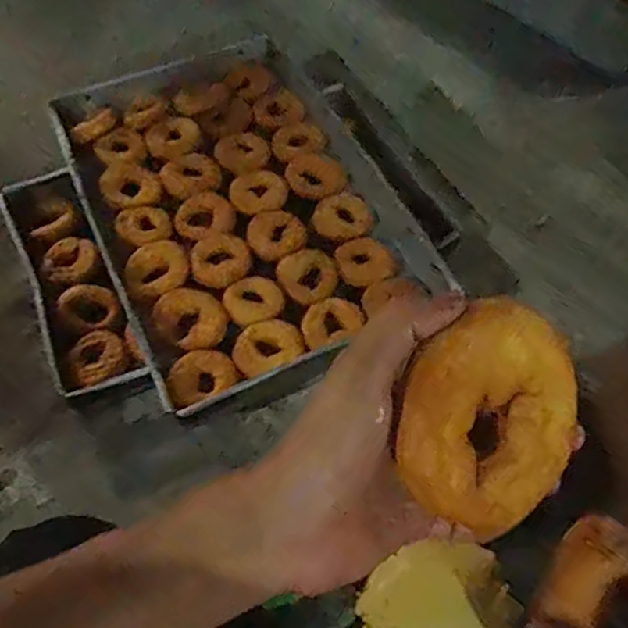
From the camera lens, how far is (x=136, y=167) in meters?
0.994

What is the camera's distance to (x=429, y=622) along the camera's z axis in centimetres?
68.2

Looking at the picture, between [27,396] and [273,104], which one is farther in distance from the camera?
[273,104]

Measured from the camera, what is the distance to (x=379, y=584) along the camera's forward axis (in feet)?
2.311

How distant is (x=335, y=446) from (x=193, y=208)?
0.777 metres

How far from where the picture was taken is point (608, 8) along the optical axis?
3.652 feet

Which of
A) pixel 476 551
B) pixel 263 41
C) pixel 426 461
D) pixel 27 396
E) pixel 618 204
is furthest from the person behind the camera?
pixel 263 41

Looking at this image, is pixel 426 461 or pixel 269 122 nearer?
pixel 426 461

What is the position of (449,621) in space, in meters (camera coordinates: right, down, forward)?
(0.147, 0.333, 0.677)

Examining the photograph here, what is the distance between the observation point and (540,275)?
1.024m

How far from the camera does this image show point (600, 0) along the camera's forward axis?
1.127 metres

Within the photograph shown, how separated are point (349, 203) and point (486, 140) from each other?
28.6 cm

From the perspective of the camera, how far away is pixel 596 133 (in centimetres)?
101.1

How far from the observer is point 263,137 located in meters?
1.055

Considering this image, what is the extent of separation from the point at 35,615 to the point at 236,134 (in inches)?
35.18

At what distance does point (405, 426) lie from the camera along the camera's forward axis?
0.251 m

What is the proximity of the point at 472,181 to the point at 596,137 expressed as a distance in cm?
20.3

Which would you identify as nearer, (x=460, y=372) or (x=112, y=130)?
(x=460, y=372)

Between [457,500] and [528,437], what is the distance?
0.166ft

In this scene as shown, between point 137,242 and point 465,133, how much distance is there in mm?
581

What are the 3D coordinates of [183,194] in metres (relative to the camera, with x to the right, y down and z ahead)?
(-0.205, -0.189, 0.983)

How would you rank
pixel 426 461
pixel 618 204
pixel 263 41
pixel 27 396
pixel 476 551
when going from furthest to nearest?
pixel 263 41 > pixel 618 204 > pixel 27 396 > pixel 476 551 > pixel 426 461

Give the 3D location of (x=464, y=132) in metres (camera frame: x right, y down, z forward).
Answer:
(0.259, -0.313, 1.077)
